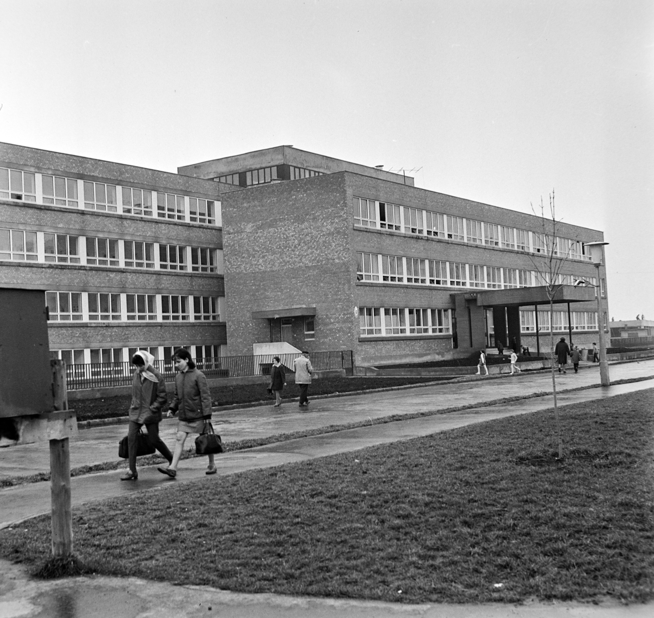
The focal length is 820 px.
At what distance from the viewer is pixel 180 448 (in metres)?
11.7

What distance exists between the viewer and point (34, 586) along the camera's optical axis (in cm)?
627

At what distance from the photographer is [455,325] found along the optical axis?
193 ft

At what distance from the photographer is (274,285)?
52781 millimetres

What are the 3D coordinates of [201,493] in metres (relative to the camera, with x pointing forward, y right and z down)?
(9.40, -1.43, 2.11)

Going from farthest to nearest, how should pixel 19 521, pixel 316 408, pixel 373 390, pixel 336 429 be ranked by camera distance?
pixel 373 390 → pixel 316 408 → pixel 336 429 → pixel 19 521

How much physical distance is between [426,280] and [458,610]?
52.6 metres

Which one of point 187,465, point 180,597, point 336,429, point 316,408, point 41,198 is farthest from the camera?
point 41,198

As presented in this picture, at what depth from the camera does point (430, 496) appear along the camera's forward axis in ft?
27.2

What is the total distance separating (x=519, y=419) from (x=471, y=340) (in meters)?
44.2

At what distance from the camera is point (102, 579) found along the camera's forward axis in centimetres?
634

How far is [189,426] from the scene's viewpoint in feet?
39.4

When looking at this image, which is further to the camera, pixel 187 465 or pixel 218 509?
pixel 187 465

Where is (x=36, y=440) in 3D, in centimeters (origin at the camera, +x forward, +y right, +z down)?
(625, -221, 100)

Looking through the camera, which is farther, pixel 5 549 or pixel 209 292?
pixel 209 292

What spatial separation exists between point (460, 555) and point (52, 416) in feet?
10.8

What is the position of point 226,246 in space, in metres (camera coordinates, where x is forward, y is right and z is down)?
(54.84, -6.70, -4.16)

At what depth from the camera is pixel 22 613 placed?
18.6 feet

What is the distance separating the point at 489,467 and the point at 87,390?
24.5 metres

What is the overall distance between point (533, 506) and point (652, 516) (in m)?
1.03

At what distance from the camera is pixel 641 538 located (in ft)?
20.9

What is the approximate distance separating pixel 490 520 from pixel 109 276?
4518 cm

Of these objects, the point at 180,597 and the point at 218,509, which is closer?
the point at 180,597
